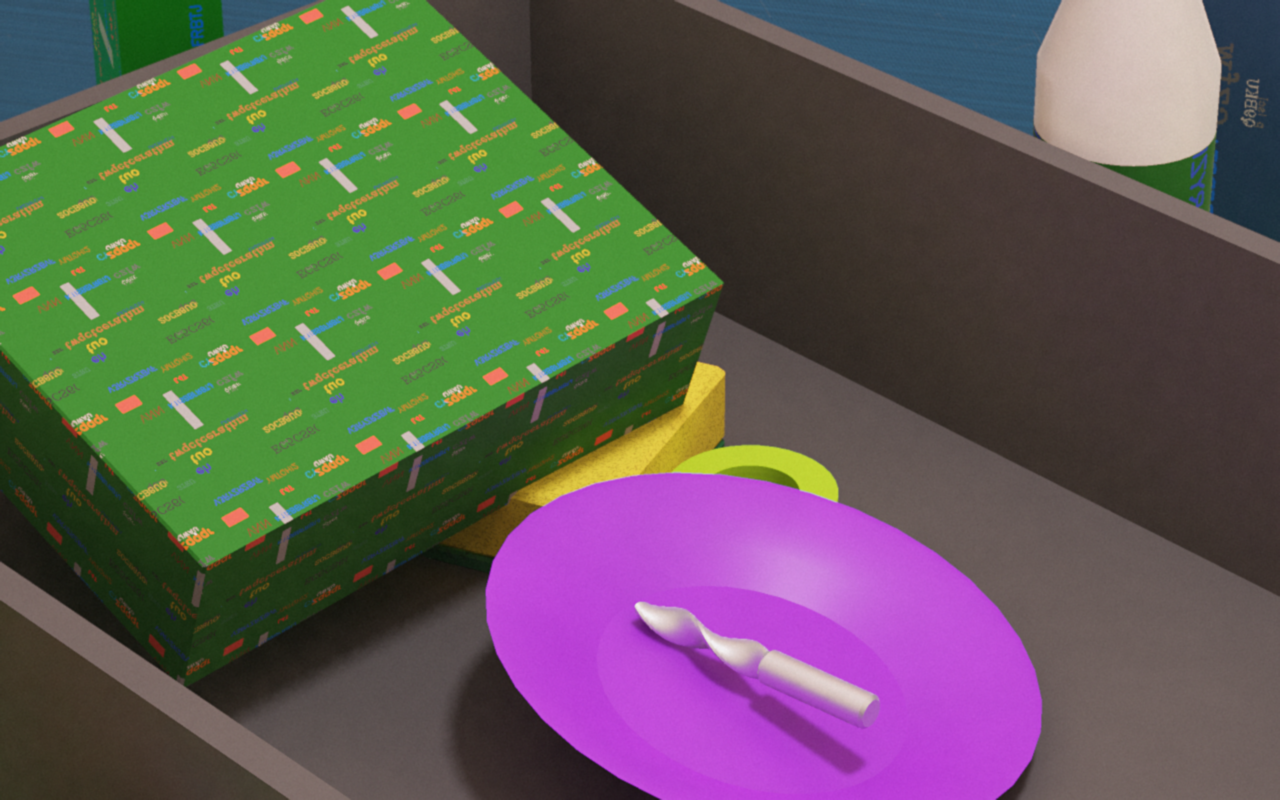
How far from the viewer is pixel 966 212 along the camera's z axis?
1243 millimetres

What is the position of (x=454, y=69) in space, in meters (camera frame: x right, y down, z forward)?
(-0.061, -0.109, 1.234)

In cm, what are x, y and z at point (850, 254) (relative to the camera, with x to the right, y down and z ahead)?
(7.3, -5.0, 129.4)

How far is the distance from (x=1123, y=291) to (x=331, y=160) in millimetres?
257

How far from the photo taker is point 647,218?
1.21 m

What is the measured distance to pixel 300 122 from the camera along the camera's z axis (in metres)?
1.20

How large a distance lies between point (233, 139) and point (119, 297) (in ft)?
0.26

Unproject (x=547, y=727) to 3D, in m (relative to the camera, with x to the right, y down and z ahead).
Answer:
(-0.028, 0.100, 1.142)

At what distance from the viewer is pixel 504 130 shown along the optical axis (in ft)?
4.00

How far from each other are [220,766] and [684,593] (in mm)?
256

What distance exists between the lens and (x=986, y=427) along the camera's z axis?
127.5 centimetres

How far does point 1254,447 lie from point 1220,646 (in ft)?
0.21

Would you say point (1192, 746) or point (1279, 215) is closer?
point (1192, 746)

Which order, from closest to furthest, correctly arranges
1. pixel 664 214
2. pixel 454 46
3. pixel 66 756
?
1. pixel 66 756
2. pixel 454 46
3. pixel 664 214

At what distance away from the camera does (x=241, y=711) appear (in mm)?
1150

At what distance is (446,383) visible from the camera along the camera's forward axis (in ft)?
3.75

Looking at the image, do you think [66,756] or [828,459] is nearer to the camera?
[66,756]

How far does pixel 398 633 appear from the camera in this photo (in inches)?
46.68

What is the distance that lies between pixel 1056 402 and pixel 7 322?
35.1 centimetres

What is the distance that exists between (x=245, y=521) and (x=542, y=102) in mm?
342

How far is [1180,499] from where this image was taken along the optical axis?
1.22m

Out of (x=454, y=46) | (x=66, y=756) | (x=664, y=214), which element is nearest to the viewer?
(x=66, y=756)
